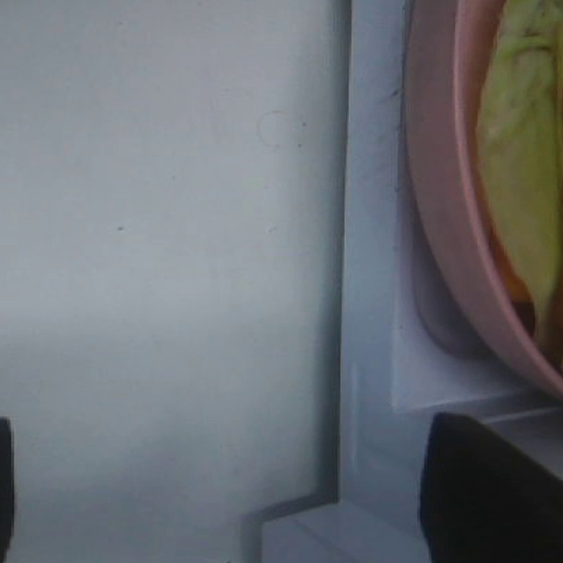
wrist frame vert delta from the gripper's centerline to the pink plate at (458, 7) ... Up: 7.4cm
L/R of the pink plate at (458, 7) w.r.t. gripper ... Right
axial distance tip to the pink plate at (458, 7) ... 11.0cm
